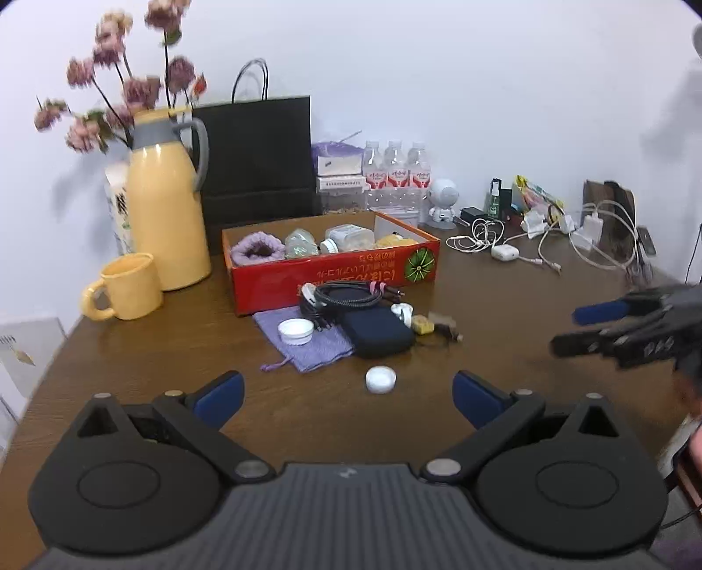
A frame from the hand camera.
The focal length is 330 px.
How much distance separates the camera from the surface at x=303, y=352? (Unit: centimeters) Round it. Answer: About 36 cm.
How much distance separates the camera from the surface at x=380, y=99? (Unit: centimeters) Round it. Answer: About 70 cm.
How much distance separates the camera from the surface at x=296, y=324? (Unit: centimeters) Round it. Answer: About 38 cm.
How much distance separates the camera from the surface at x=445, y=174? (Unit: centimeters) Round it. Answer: About 84 cm.
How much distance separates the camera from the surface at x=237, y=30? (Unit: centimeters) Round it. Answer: About 54 cm.
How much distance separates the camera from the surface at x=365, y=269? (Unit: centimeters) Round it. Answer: About 47 cm.
